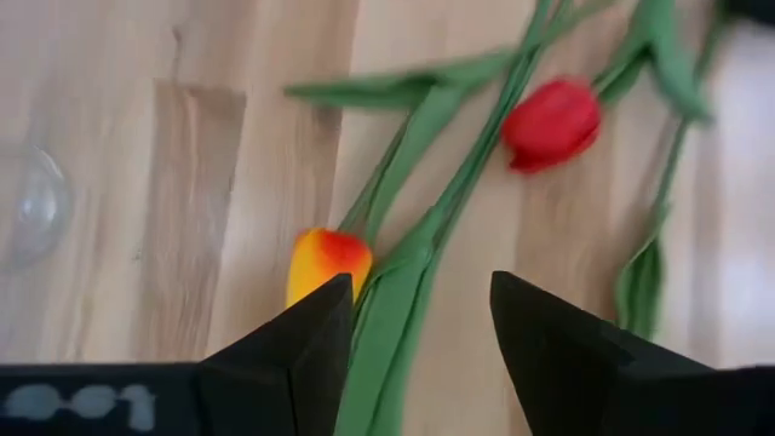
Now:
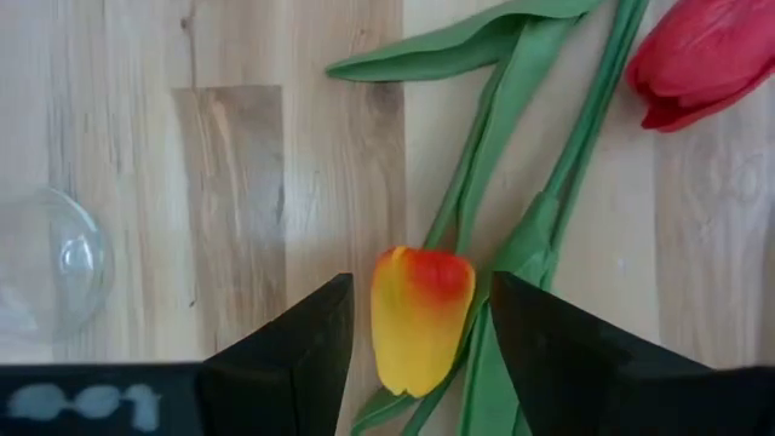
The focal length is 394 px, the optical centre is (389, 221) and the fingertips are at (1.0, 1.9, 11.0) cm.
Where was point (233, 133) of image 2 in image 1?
[200, 125]
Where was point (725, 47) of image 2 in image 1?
[555, 123]
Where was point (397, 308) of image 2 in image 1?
[307, 271]
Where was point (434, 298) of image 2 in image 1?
[337, 267]
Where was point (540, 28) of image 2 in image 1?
[446, 88]
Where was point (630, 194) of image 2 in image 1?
[500, 219]
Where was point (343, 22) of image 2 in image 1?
[306, 57]
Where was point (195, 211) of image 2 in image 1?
[156, 182]
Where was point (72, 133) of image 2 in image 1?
[58, 102]
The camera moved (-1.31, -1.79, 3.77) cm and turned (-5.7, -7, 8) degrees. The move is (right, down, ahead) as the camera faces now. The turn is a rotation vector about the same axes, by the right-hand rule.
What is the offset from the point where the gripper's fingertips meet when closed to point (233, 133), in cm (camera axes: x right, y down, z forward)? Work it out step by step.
Same point in image 1: (200, 125)
Lens distortion: small
Corrected for the turn = (200, 125) rotated by (5.7, 7, -8) degrees = (238, 112)
Parallax in y = 112 - 133 = -21 px
Pixels from centre = 112 - 221 = -109 px
Depth = (focal length · move down - pixels from centre · move ahead) / parallax = (394 · (-1.79) - (-109) · 3.77) / (-21) = (-705.26 - (-410.93)) / (-21) = -294.33 / (-21) = 14.0 cm
Right of the camera = (x - centre x) · depth / focal length = (233 - 389) · 14.0 / 394 = -5.5 cm
Down from the camera = (y - centre y) · depth / focal length = (133 - 221) · 14.0 / 394 = -3.1 cm
Offset = (right, down, depth) - fingertips = (-5.5, -3.1, 14.0) - (1.0, 1.9, 11.0) = (-6.5, -5.0, 3.0) cm
Between the fingers? no
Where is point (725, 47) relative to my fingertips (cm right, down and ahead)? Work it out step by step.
Same point in image 1: (555, 123)
Lens distortion: small
Corrected for the turn = (555, 123) rotated by (5.7, 7, -8) degrees = (602, 44)
Parallax in x = 602 - 725 = -123 px
Pixels from centre = 602 - 389 = 213 px
Depth = (focal length · move right - pixels from centre · move ahead) / parallax = (394 · (-1.31) - 213 · 3.77) / (-123) = (-516.14 - 803.01) / (-123) = -1319.15 / (-123) = 10.7 cm
Right of the camera ≈ 9.3 cm
Down from the camera ≈ -4.8 cm
Offset = (right, down, depth) - fingertips = (9.3, -4.8, 10.7) - (1.0, 1.9, 11.0) = (8.3, -6.7, -0.3) cm
Between the fingers? no
